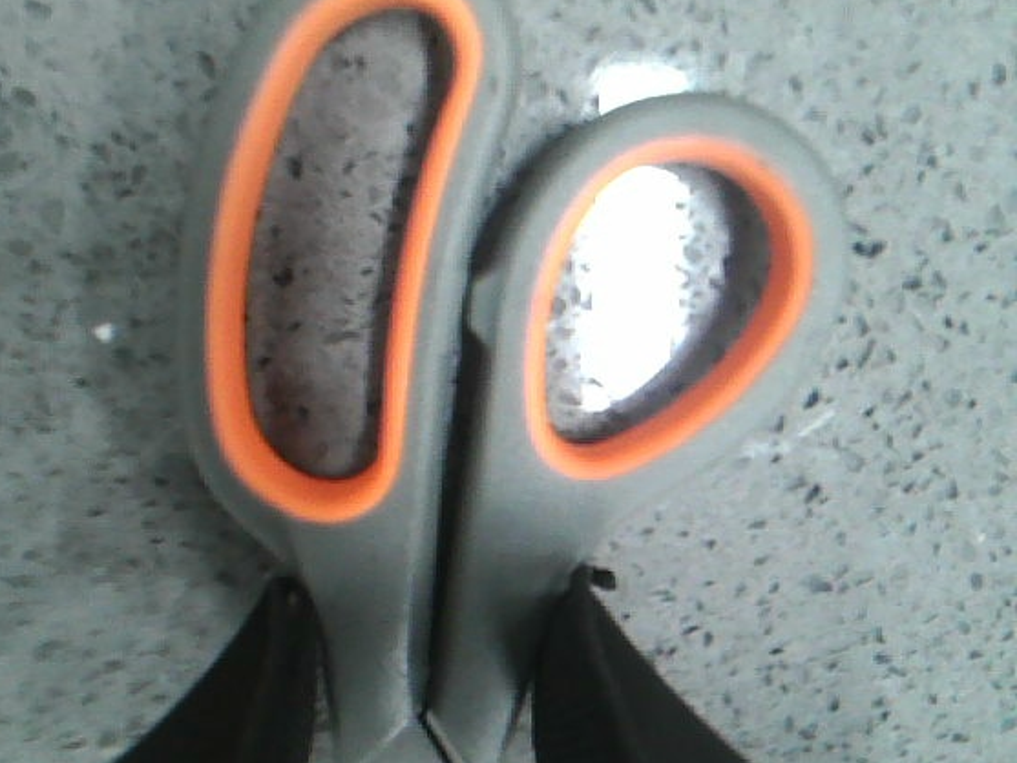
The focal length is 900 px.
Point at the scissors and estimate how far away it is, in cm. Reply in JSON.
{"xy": [426, 696], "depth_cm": 11.8}
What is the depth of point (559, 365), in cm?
12.2
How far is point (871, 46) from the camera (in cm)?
11.5
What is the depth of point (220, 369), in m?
0.109
